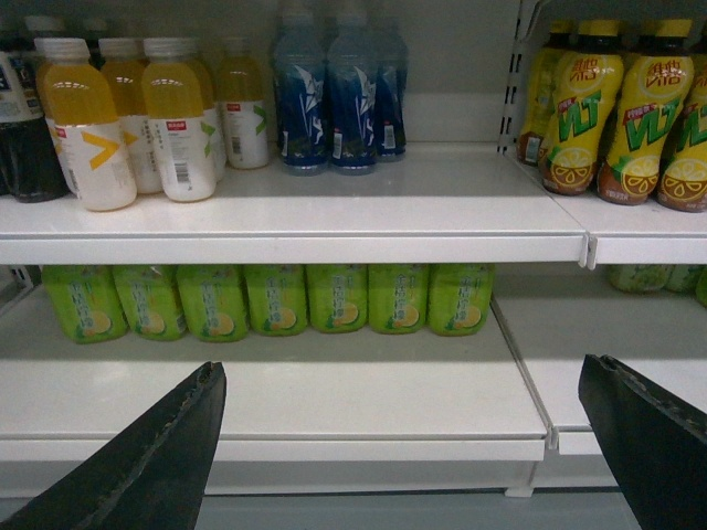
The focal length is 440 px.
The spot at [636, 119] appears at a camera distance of 504 mm.
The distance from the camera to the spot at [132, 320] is 692 mm.
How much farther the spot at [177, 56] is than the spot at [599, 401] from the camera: 392 mm.
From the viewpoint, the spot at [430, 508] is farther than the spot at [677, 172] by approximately 141 mm.
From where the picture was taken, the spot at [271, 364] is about 671 mm away.
